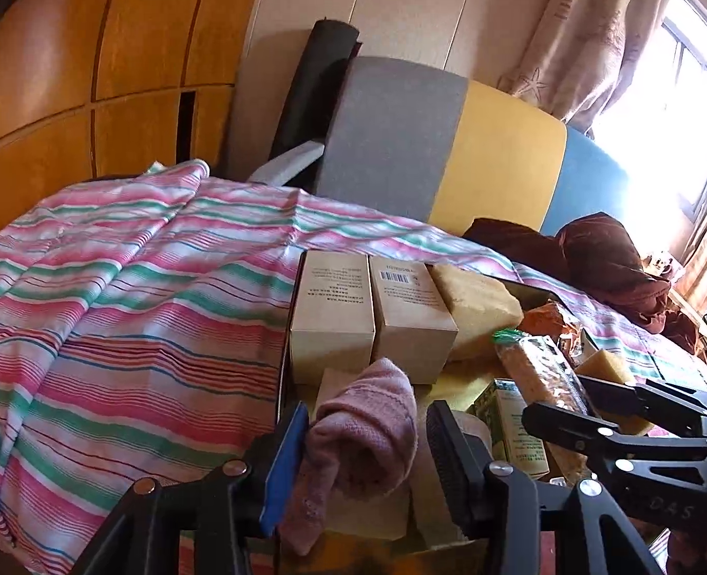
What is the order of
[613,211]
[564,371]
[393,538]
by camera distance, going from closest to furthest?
[393,538]
[564,371]
[613,211]

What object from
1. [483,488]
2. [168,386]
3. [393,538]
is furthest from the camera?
[168,386]

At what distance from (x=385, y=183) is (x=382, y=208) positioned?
80 mm

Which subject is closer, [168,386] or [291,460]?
[291,460]

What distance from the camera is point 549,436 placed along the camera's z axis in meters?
0.116

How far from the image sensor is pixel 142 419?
151 mm

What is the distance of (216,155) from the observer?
112.3 centimetres

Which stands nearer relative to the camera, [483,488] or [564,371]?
[483,488]

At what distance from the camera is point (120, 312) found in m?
0.218

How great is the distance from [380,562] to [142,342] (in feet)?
0.701

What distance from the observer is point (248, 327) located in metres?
0.238

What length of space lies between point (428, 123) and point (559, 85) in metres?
0.588

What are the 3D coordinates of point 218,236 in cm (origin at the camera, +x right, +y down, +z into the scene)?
(-15.6, -6.2, 34.0)

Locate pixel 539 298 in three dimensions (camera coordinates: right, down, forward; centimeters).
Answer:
(19.9, 0.7, 29.7)

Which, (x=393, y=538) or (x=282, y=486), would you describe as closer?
(x=282, y=486)

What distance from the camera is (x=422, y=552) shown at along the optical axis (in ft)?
0.405

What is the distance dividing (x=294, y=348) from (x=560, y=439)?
154 millimetres

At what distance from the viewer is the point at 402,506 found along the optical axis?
130 millimetres

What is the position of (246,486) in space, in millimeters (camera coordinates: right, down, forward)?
(-28, 49, 65)

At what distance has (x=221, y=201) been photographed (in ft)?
1.374

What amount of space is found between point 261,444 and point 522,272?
48.6cm

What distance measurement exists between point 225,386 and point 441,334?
0.146m

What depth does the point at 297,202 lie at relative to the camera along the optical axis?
44.4cm
